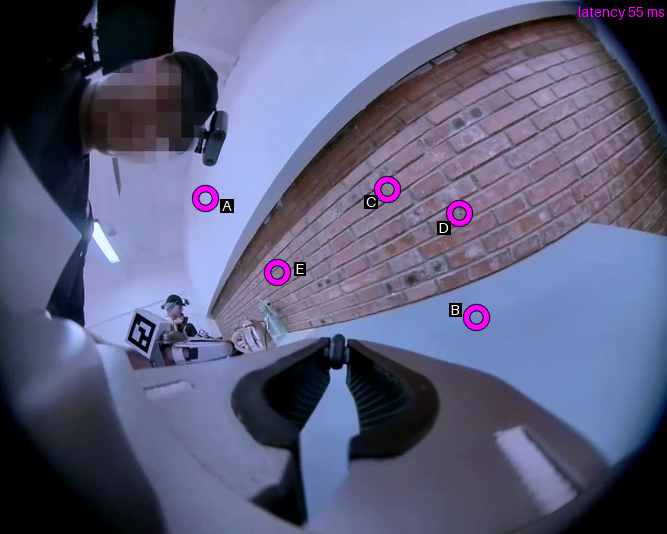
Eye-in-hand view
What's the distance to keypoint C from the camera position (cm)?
Looks like 48 cm.
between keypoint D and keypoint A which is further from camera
The more distant is keypoint A.
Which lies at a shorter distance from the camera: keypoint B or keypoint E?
Closer: keypoint B
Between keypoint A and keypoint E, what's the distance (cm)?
Close to 104 cm.
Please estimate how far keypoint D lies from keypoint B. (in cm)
approx 29 cm
